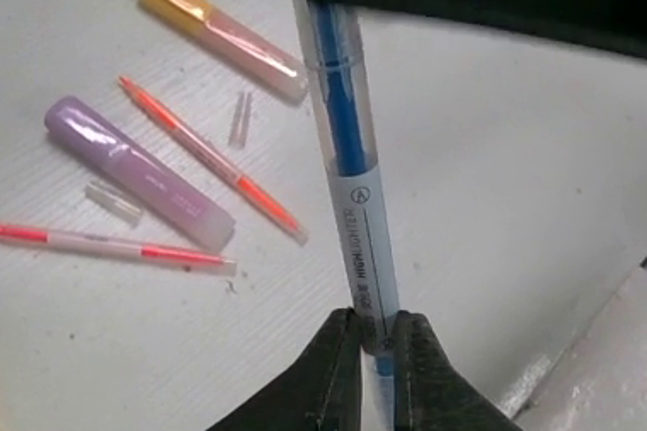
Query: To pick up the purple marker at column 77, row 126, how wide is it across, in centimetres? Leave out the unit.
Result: 2.4
